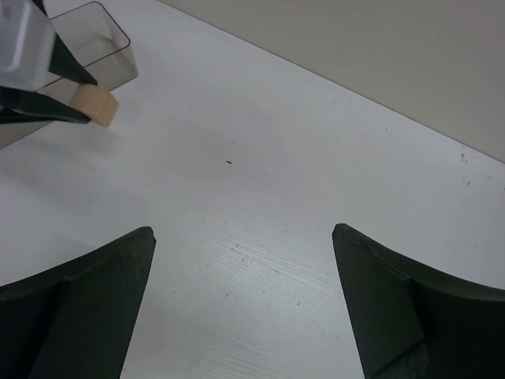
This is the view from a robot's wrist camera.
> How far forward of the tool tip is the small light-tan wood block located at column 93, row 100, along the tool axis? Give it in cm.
18.0
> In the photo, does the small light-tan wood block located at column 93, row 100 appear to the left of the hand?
yes
